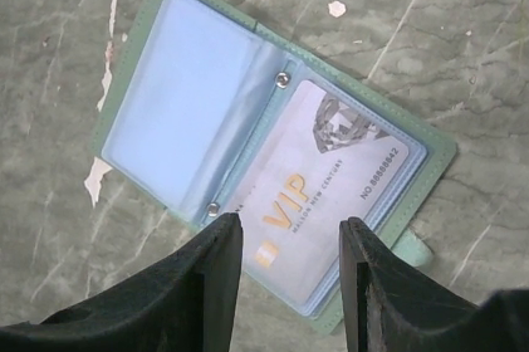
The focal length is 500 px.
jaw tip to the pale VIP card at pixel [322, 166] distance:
65 mm
